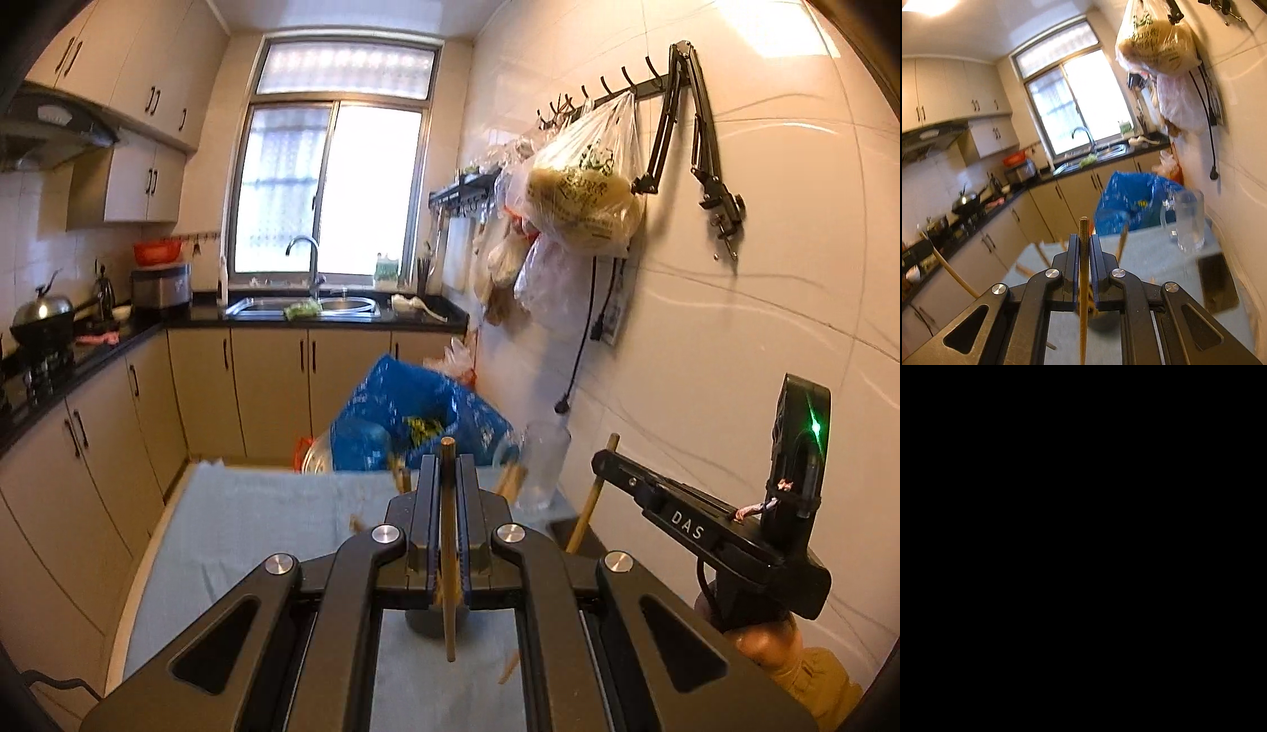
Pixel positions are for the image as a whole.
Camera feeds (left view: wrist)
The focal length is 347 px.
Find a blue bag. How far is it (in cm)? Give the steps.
Pixel: (394, 411)
Opposite edges: (338, 415), (492, 408)
Apparent span = sqrt((492 - 338)^2 + (415 - 408)^2) = 154 px
Physical span ≈ 40.2 cm
Depth = focal length * physical span / apparent span = 347 * 40.2 / 154 = 90.6 cm
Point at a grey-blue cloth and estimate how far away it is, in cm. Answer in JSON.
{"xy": [270, 517], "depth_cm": 46.6}
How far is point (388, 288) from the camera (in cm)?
198.1
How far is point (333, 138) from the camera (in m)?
1.620
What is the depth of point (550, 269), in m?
0.739
